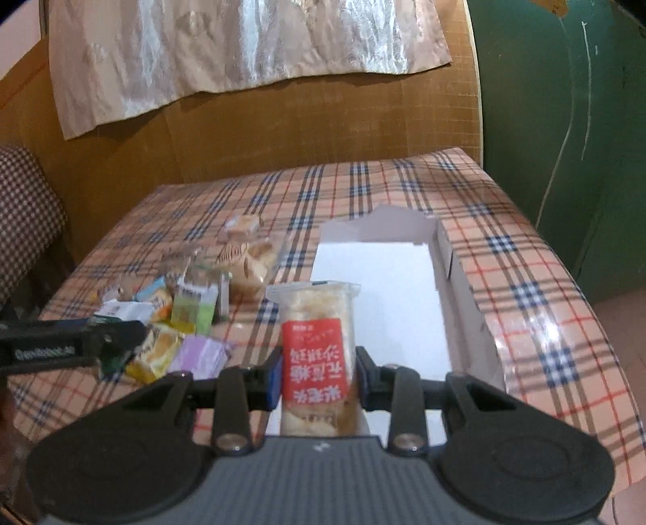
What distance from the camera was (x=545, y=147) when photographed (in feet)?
1.649

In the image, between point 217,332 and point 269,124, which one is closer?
point 217,332

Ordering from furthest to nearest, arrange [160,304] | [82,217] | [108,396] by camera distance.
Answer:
1. [82,217]
2. [160,304]
3. [108,396]

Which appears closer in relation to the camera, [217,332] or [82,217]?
[217,332]

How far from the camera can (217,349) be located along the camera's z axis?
0.278m

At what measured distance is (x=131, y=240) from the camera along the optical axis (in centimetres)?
53.8

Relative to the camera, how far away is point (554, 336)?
9.50 inches

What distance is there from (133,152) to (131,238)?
18.61 inches

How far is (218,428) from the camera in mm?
61

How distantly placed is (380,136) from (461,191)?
0.445 metres

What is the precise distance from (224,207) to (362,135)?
0.501 m

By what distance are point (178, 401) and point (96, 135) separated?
3.643 feet

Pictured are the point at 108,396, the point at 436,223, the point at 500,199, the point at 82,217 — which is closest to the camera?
the point at 108,396

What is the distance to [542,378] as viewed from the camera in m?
0.216

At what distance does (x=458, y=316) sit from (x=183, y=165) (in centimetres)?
90.6

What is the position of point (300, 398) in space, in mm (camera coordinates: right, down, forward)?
(-8, 45, 113)

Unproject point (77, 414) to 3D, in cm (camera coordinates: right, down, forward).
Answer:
(-29.2, 15.7, 24.6)

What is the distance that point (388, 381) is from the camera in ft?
0.323

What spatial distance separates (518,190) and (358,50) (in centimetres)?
59.1

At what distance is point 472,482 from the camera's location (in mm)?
40

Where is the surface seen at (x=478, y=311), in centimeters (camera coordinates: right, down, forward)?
(13.3, 2.4, 23.2)

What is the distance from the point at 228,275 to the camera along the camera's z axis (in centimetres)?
33.8

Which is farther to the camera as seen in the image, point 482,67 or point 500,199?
point 482,67
